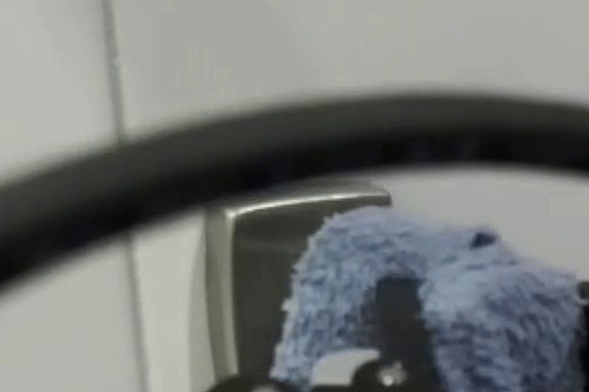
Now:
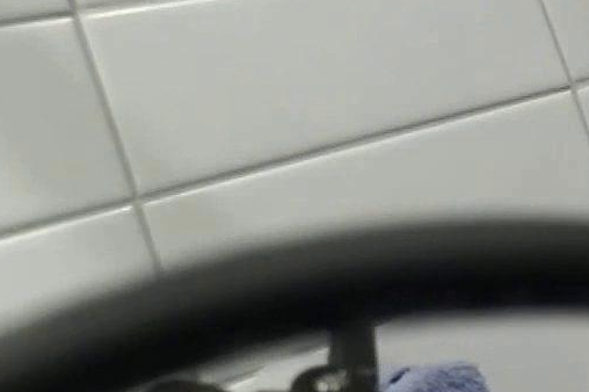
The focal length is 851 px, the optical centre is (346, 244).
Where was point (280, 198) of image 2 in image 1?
out of view
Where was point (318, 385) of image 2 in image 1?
on the gripper
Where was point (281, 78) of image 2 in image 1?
out of view
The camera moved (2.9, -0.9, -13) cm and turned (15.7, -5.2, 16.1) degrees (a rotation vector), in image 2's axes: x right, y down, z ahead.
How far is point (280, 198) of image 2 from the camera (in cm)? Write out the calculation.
Match in image 1: out of view, so can't triangulate
Estimated depth ≈ 35.2 cm
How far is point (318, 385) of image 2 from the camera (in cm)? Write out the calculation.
Match in image 1: it moves with the camera, so can't triangulate
Estimated depth ≈ 12.2 cm
